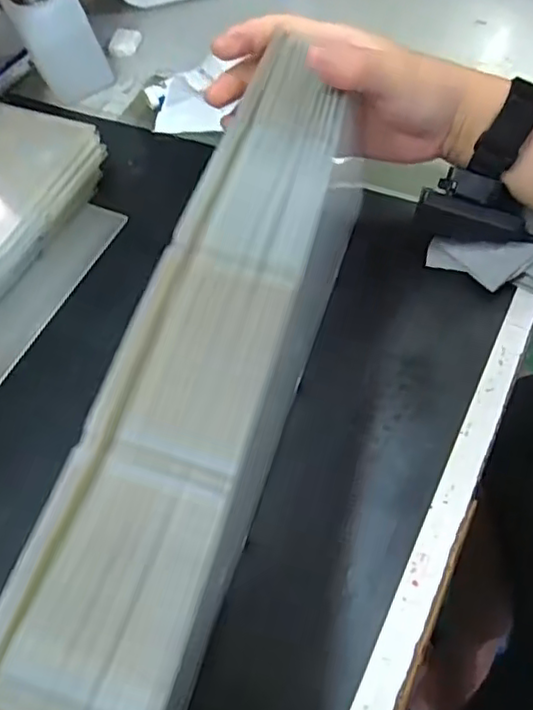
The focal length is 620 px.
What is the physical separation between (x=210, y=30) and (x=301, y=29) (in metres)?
0.335

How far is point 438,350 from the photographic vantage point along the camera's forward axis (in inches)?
15.44

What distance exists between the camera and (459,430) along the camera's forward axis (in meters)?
0.360

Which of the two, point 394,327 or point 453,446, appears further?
point 394,327

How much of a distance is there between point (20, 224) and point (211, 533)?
1.074 feet

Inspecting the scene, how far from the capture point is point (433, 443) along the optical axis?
0.359 metres

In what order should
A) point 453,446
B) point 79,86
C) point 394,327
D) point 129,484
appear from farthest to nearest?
point 79,86 → point 394,327 → point 453,446 → point 129,484

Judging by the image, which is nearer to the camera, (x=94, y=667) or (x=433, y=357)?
(x=94, y=667)

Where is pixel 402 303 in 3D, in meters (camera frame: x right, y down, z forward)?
(0.095, -0.034, 0.417)

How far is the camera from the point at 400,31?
0.593 m

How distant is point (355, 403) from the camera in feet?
1.240

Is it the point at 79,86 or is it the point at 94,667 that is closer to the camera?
the point at 94,667

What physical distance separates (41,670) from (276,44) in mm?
337

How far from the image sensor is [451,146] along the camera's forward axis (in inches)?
15.56

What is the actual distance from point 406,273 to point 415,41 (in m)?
0.292

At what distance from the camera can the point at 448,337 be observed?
39.5cm

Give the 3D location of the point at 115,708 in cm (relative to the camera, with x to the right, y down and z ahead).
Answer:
(-4.9, 11.8, 21.1)

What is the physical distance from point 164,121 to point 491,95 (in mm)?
296

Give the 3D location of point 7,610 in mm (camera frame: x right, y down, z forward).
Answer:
(-92, 94, 237)

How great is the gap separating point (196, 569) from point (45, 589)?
57 millimetres

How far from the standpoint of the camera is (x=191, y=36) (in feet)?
2.188

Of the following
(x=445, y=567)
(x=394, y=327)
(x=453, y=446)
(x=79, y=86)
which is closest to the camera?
(x=445, y=567)

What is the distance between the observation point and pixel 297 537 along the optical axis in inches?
13.74
